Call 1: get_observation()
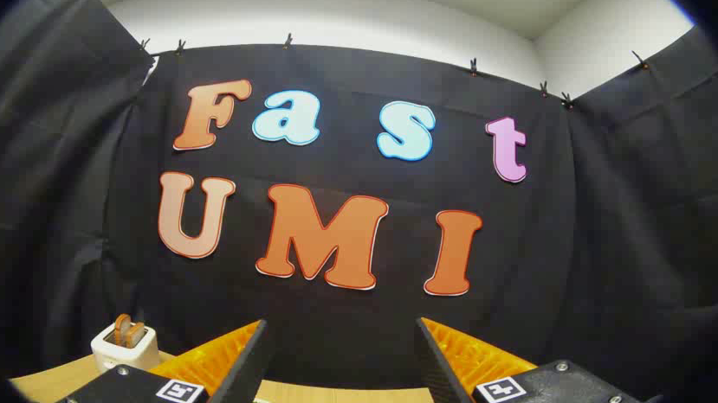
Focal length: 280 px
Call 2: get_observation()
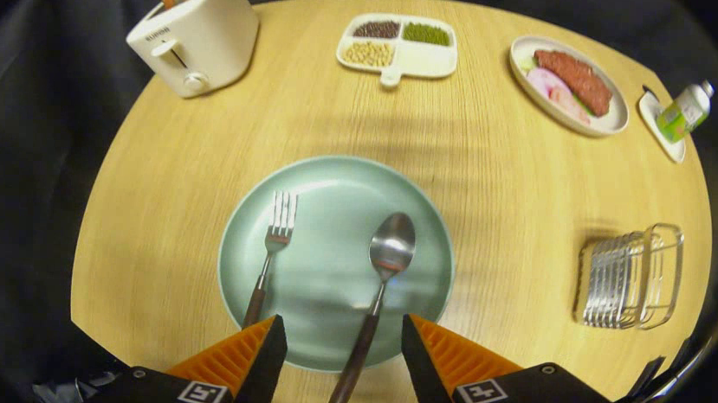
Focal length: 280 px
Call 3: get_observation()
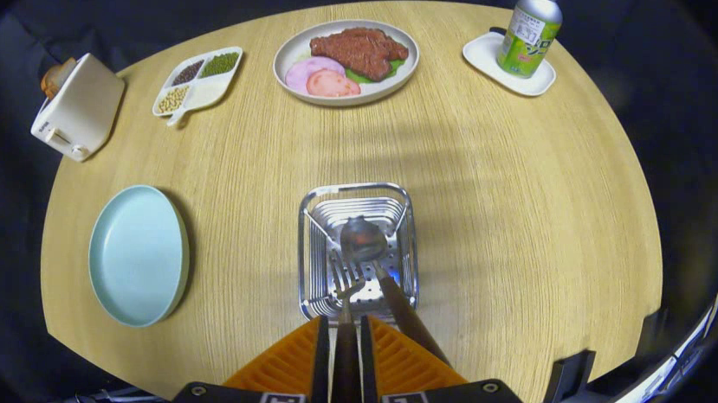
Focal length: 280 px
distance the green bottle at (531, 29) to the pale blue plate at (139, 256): 596 millimeters
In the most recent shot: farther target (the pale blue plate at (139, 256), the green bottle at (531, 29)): the pale blue plate
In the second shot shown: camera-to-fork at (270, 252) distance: 248 millimeters
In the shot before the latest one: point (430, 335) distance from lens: 119 millimeters
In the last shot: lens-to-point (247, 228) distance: 291 millimeters
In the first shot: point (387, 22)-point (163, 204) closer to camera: point (163, 204)
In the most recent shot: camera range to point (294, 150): 321 millimeters
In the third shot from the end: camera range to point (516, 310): 814 millimeters
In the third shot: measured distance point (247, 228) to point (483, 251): 248 millimeters
